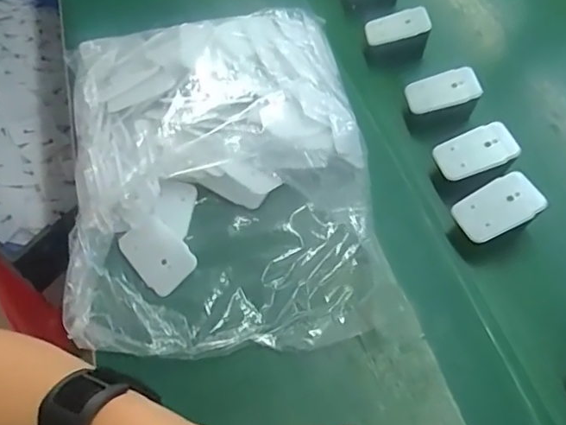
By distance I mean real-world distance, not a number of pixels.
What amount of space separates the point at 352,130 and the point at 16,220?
506 millimetres

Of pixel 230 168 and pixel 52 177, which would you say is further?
pixel 52 177

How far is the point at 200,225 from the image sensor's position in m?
0.479

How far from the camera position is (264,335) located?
1.374 feet

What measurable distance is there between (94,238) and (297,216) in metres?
0.171

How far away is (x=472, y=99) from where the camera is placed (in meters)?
0.526

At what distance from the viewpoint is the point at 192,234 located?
475 mm

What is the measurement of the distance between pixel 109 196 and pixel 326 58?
0.263 meters

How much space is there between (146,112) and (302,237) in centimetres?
18.6

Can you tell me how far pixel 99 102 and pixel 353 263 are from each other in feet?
0.930

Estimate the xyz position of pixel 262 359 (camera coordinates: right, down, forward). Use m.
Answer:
(-0.016, 0.113, 0.420)

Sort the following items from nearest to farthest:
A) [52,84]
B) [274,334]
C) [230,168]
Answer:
[274,334], [230,168], [52,84]

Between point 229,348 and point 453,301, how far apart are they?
18.7 cm

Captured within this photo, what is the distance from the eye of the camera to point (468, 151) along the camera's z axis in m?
0.497

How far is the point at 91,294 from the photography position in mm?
421

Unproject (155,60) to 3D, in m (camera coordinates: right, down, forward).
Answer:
(-0.125, -0.149, 0.528)

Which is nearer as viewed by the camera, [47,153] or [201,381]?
[201,381]

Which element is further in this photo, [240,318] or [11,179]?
[11,179]

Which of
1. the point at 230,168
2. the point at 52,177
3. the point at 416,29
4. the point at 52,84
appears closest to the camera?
the point at 230,168

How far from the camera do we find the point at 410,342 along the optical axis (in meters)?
0.415

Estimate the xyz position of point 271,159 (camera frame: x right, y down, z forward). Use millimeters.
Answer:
(-11, -48, 486)

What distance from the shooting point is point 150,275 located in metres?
0.450

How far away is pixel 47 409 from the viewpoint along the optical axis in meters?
0.272
